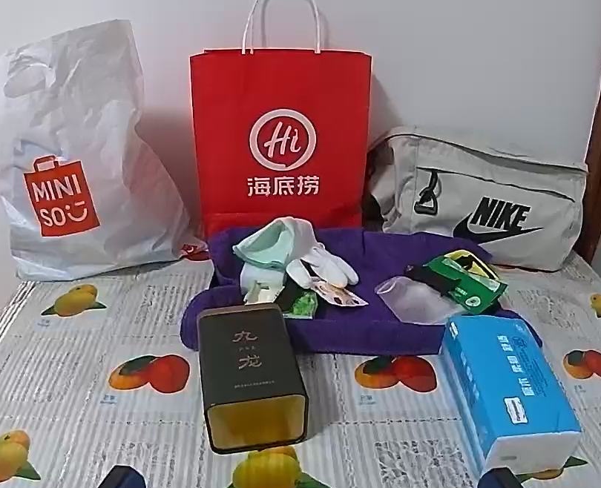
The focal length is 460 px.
the dark tin at pixel x=251, y=379 camera distance: 13.3 in
range to the purple towel at pixel x=363, y=331: 17.5 in
3D distance between the purple towel at pixel x=363, y=331 and the surface at x=122, y=233: 12.5 in
the dark tin at pixel x=251, y=379 → the surface at x=98, y=186 length: 12.1 in
